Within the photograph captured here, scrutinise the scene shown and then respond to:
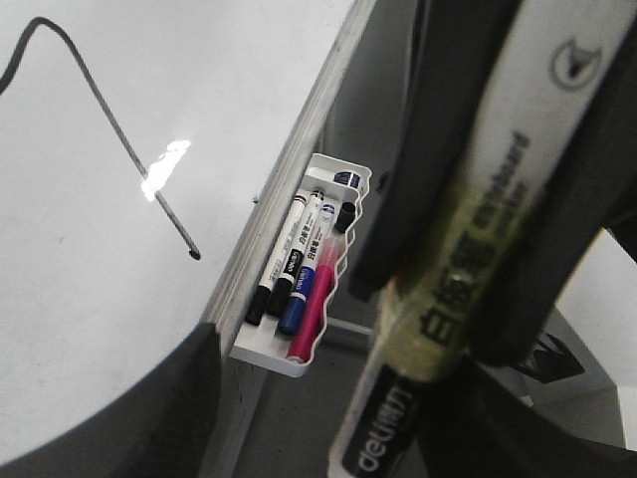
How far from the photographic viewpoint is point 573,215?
7.6cm

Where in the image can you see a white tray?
[270,359]

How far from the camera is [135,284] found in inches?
8.61

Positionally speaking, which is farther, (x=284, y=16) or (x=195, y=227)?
(x=284, y=16)

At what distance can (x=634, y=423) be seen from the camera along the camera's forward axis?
16.81 inches

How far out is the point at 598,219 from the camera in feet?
0.248

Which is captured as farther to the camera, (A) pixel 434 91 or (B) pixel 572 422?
(B) pixel 572 422

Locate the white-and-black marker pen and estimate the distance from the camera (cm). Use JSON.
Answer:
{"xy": [393, 429], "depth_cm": 9.9}

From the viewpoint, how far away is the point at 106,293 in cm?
20.9

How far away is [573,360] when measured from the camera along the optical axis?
46.4cm

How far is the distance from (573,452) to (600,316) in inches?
17.11

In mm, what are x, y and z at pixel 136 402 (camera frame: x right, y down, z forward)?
(-29, 29, 78)

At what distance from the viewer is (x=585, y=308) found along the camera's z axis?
44.0 centimetres

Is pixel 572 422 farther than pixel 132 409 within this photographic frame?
Yes

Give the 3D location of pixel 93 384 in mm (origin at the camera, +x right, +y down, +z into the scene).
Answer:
(-89, 65, 195)

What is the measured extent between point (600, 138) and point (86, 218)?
0.200 meters

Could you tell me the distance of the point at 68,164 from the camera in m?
0.216

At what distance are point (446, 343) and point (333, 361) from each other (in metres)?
1.022

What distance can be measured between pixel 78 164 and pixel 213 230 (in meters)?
0.070
